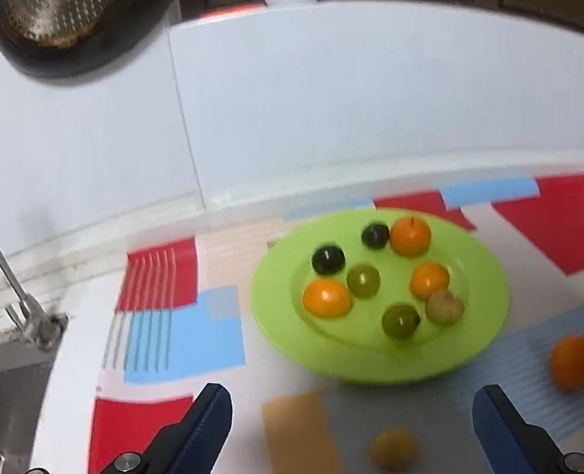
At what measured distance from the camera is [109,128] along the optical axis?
0.343 m

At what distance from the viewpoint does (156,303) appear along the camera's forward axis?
1.099ft

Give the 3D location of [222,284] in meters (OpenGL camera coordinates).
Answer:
(-0.069, -0.044, -0.351)

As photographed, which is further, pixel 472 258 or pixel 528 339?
pixel 472 258

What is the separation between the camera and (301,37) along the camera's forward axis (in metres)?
0.328

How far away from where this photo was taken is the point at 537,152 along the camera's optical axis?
16.81 inches

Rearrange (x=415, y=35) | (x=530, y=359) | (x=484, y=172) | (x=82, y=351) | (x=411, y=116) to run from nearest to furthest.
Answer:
(x=530, y=359) → (x=82, y=351) → (x=415, y=35) → (x=411, y=116) → (x=484, y=172)

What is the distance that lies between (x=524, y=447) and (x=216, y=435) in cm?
8.3

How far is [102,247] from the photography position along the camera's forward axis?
39.5 cm

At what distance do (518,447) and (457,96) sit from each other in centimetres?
41.1

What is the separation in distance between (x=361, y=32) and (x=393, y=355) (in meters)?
0.312

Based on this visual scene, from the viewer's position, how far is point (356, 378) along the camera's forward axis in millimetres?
216

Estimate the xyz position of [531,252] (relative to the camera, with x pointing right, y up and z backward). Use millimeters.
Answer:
(249, -9, -322)

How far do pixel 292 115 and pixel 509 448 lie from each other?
360 mm

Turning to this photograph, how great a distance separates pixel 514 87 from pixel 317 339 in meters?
0.394

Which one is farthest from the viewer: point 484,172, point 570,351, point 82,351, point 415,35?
point 484,172

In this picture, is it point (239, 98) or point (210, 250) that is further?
point (210, 250)

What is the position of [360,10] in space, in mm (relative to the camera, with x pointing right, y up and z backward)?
(59, 236, -318)

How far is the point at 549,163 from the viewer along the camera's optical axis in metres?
0.421

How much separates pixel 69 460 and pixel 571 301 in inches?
17.65

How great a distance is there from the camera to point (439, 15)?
324 mm

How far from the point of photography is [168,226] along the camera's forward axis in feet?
1.304

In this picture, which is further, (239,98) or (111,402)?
(239,98)
